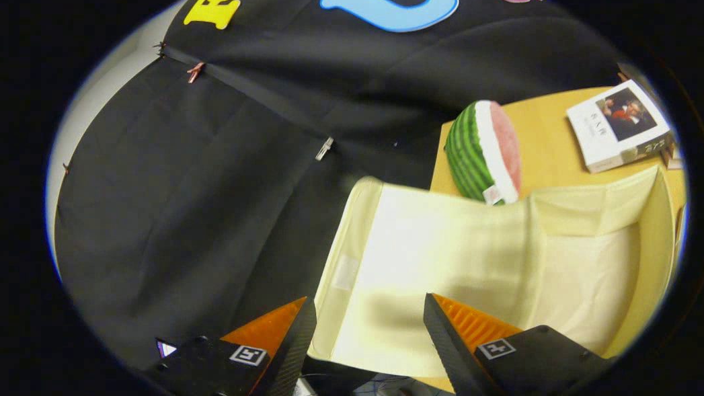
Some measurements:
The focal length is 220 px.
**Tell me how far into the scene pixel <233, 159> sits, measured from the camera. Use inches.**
around 27.9 in

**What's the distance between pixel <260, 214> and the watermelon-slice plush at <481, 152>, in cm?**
around 72.0 cm

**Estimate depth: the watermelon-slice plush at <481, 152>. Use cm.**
around 34.9 cm

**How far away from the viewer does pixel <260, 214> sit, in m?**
around 0.758 m

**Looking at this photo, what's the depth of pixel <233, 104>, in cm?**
around 69.2 cm

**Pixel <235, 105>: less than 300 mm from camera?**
no

